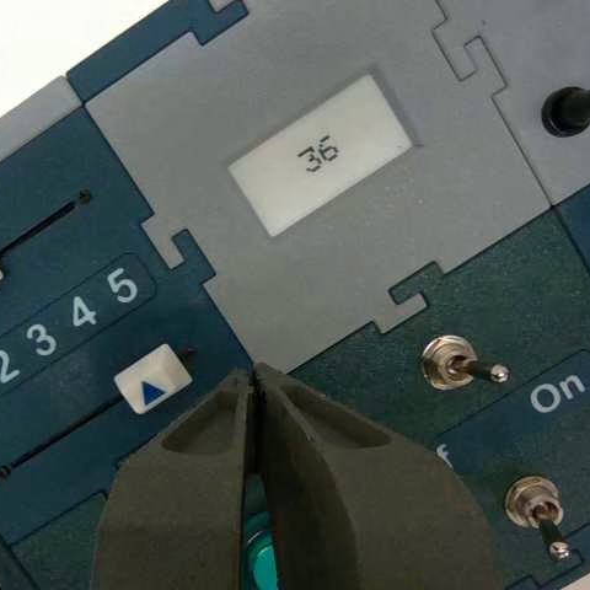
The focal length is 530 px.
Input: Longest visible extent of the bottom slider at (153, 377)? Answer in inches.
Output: 0.8 inches.
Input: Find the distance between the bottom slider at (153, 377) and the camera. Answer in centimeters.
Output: 15.2 centimeters.
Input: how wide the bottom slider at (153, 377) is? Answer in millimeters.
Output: 14 millimeters.
